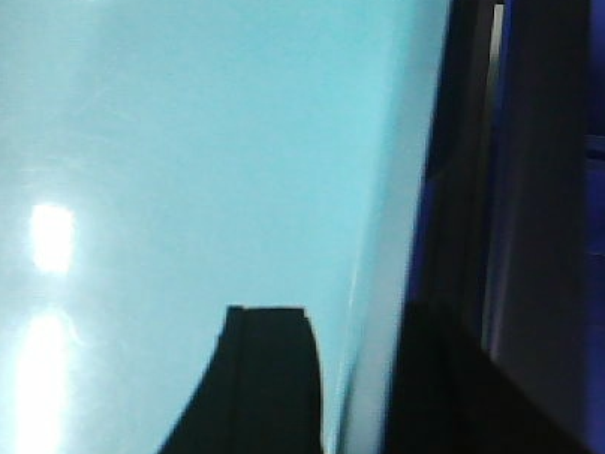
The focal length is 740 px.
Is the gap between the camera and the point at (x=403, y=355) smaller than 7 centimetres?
no
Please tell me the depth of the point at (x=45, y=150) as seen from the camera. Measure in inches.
8.2 inches
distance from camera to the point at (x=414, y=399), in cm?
8.9 centimetres
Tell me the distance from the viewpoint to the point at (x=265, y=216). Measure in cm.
21.2 centimetres
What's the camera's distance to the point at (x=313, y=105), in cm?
21.4 centimetres
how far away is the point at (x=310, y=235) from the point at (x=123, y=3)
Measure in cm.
8.5 centimetres
